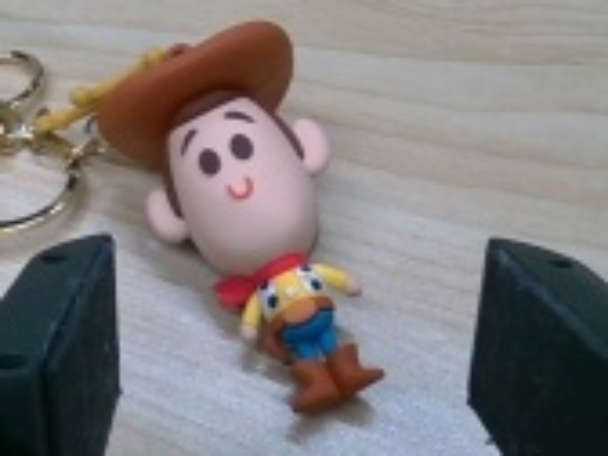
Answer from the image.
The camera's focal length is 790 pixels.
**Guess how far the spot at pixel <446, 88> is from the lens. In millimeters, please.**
188 mm or so.

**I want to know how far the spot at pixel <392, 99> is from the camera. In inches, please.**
Maybe 7.3 in.

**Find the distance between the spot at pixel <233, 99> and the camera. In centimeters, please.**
About 14.7 cm.

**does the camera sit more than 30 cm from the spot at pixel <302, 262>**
Nope

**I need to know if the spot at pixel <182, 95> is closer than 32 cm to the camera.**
Yep

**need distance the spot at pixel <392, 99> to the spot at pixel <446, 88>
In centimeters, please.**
Around 1.3 cm.

